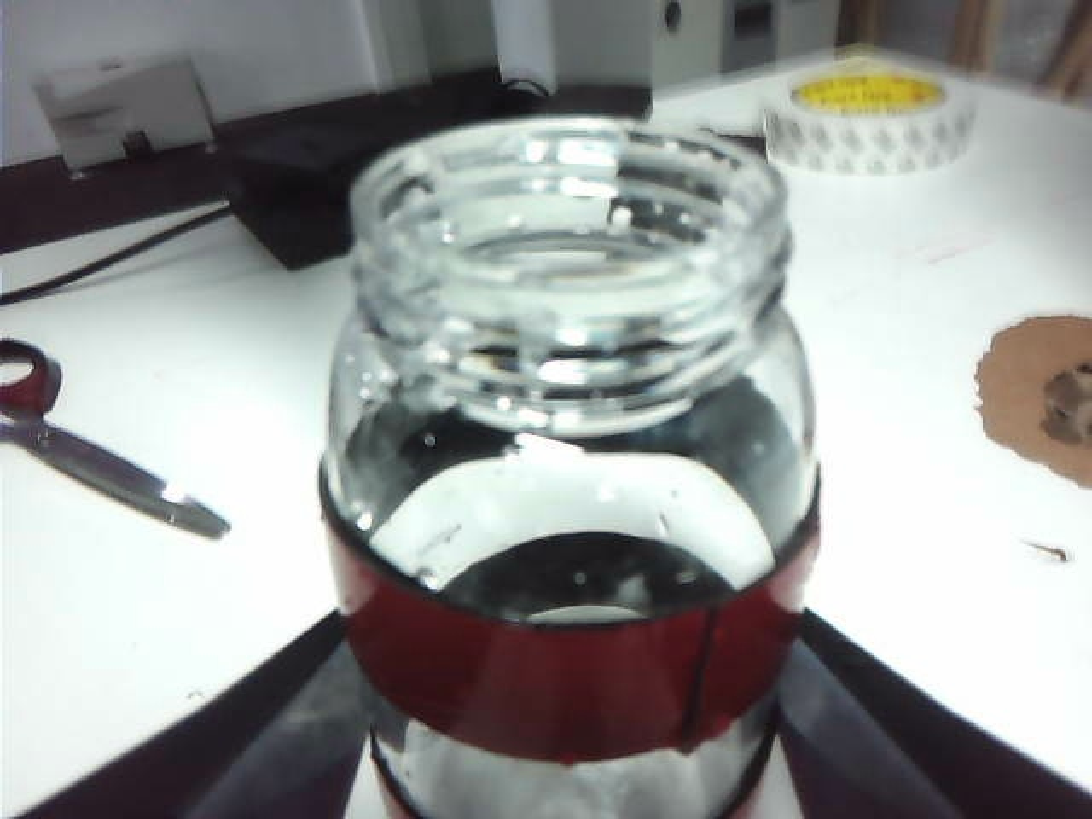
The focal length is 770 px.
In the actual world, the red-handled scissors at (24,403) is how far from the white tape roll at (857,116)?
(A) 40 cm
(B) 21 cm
(A)
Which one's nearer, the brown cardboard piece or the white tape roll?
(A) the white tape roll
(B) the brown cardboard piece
(B)
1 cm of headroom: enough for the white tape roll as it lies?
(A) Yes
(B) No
(B)
